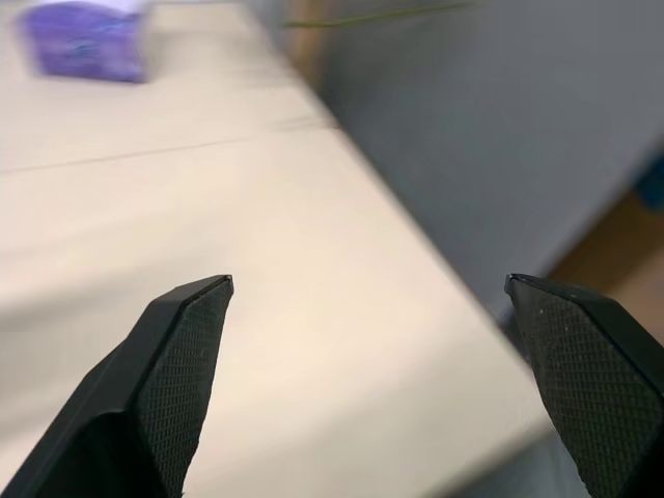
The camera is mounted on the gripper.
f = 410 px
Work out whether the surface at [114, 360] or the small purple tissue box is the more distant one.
small purple tissue box
